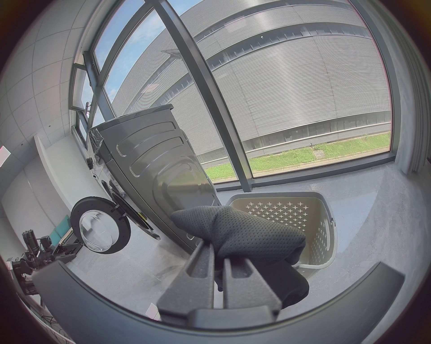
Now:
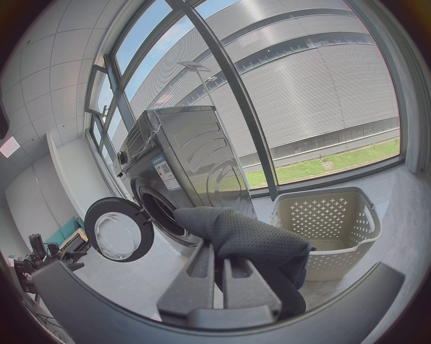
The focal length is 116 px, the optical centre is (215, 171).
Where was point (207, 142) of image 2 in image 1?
[156, 145]
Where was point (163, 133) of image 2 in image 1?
[105, 147]
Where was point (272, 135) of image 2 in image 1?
[243, 128]
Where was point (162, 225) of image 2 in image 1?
[134, 219]
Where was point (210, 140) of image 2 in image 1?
[161, 142]
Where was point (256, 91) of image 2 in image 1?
[225, 82]
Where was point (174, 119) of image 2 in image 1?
[117, 130]
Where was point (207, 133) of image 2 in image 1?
[156, 136]
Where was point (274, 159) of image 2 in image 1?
[247, 152]
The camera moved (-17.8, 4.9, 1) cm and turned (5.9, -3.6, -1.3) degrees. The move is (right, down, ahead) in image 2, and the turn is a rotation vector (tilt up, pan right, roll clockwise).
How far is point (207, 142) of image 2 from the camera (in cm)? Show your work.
In image 1: (156, 145)
Lens distortion: too large to triangulate
Estimated depth ~ 44.5 cm
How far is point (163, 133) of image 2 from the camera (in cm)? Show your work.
In image 1: (105, 147)
Lens distortion: too large to triangulate
Estimated depth ~ 28.7 cm
